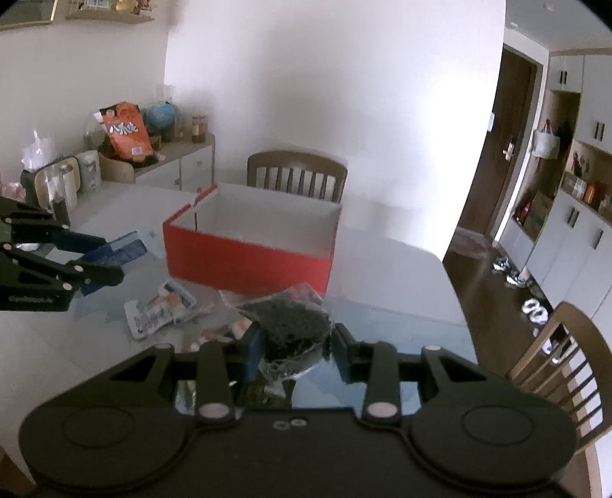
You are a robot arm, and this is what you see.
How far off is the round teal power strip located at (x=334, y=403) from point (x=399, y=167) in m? I'd need a view that shows the round teal power strip, and this one doesn't.
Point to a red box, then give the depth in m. (x=248, y=256), 0.416 meters
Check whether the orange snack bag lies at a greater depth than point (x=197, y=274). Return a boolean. true
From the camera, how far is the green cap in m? I can't answer that: there isn't a green cap in the photo.
